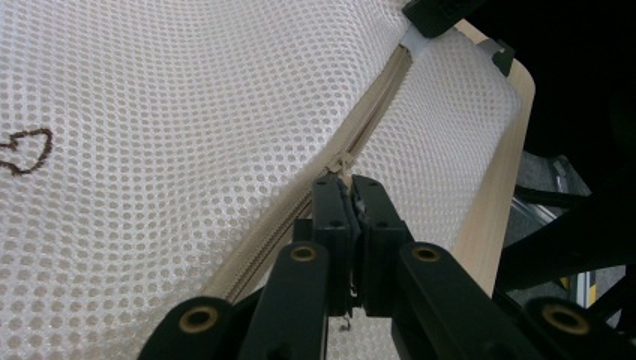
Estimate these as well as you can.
Operator: camera to the spot at pixel x=182, y=239 distance pls
Robot: about 104mm
Operator: Say which is more distant from the camera: the spot at pixel x=164, y=170 or the spot at pixel x=387, y=89.
Robot: the spot at pixel x=387, y=89
Operator: How far off is the spot at pixel x=68, y=336 from whoever took this picture?
Robot: about 88mm
Operator: What's the depth to the spot at pixel x=134, y=279?
Robot: about 97mm
Operator: distance from camera to the spot at pixel x=444, y=201?
Robot: about 179mm
Operator: How far off is the spot at pixel x=134, y=279 from the spot at pixel x=444, y=201?
Robot: about 150mm
Operator: Give me the depth of the spot at pixel x=107, y=107.
Robot: about 132mm
